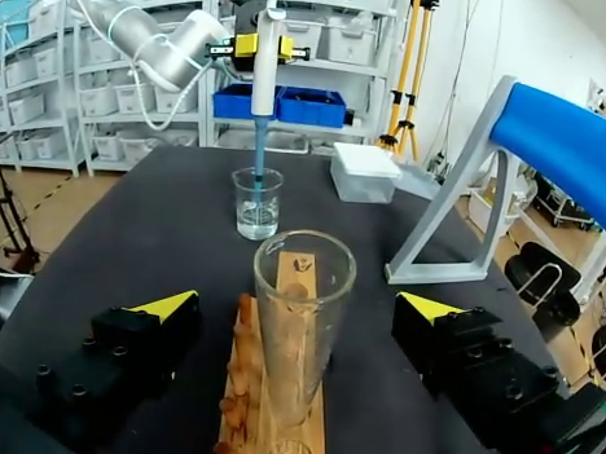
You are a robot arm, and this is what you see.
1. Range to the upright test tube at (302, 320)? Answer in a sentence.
Along the camera's viewing axis, the upright test tube at (302, 320) is 67 millimeters out.
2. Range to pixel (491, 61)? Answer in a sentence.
Along the camera's viewing axis, pixel (491, 61) is 1776 millimeters out.
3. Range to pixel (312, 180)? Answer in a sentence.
Along the camera's viewing axis, pixel (312, 180) is 538 millimeters out.
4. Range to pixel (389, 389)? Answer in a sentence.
Along the camera's viewing axis, pixel (389, 389) is 216 millimeters out.
